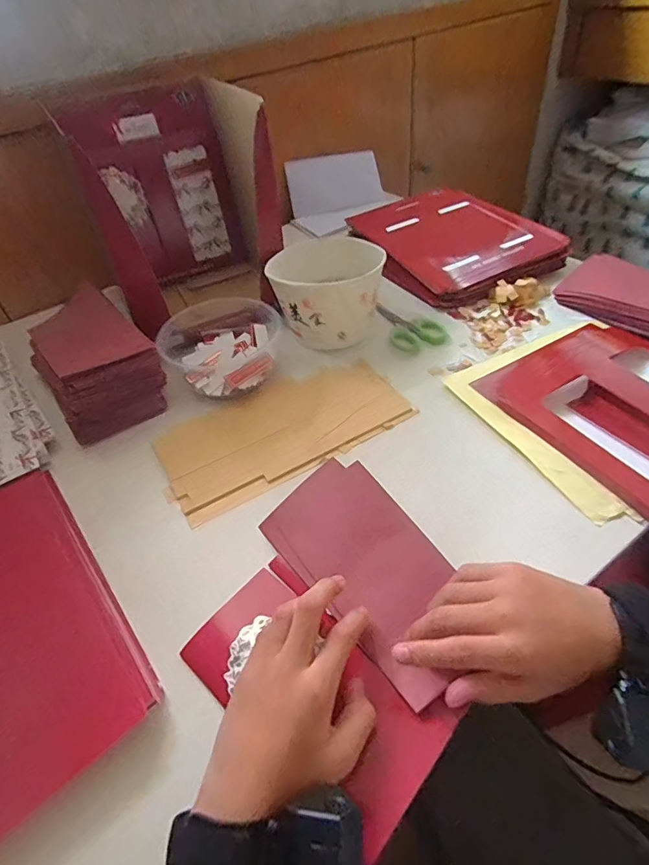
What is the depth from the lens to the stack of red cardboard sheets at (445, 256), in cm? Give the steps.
Opposite edges: (348, 220), (568, 252)
Real size parallel to the image plane: about 33.4 cm
Size in pixels = sqrt((568 - 348)^2 + (252 - 220)^2) = 222 px
Focal length: about 470 px
Depth = focal length * real size / size in pixels = 470 * 33.4 / 222 = 70.7 cm
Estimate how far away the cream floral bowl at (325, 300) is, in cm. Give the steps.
Opposite edges: (263, 271), (383, 271)
Real size parallel to the image plane: about 14.7 cm
Size in pixels = 383 - 263 = 120 px
Depth = focal length * real size / size in pixels = 470 * 14.7 / 120 = 57.6 cm
